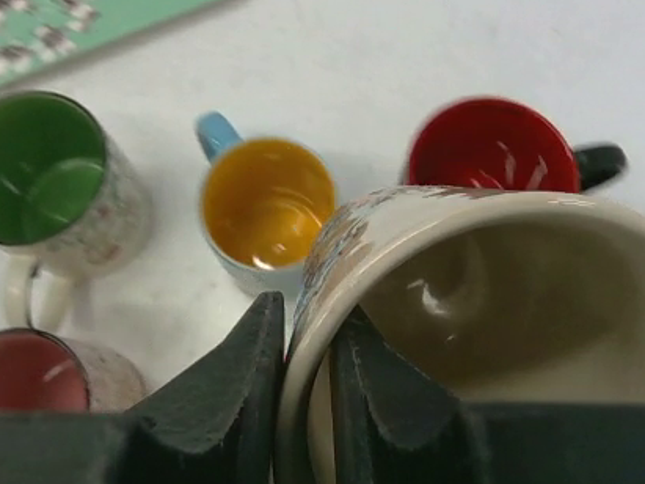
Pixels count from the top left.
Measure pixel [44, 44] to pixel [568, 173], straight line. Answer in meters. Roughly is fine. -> 0.42 meters
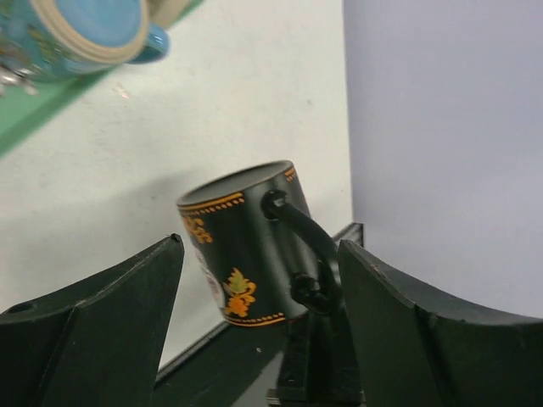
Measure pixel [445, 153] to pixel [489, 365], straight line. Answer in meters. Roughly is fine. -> 0.80 meters
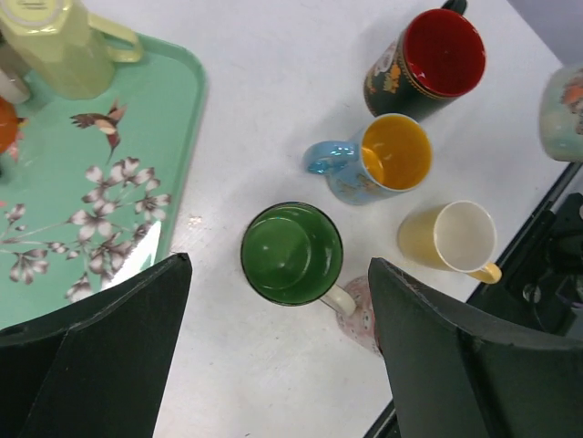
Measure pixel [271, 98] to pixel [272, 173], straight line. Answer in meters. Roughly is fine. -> 0.10 meters
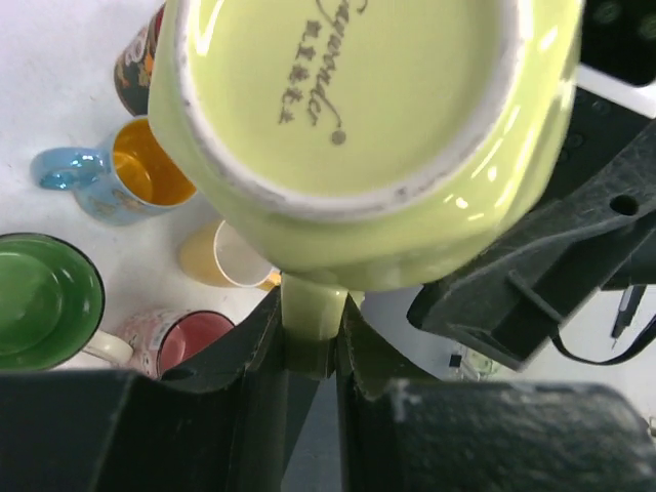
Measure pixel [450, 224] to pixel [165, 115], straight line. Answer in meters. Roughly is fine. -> 0.07 meters
